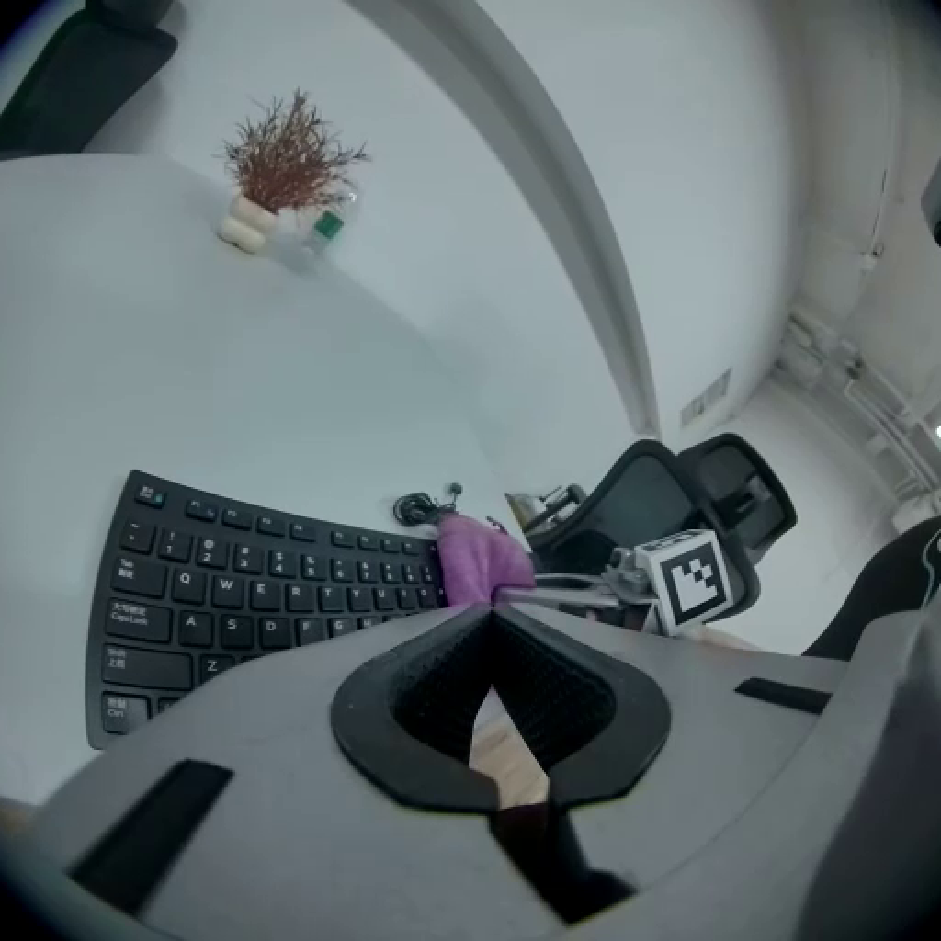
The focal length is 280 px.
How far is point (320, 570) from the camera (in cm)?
14.6
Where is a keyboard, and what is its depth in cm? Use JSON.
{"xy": [291, 579], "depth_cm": 13.0}
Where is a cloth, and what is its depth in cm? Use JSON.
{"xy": [484, 559], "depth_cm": 24.4}
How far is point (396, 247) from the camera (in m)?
0.67
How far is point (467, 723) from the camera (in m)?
0.08
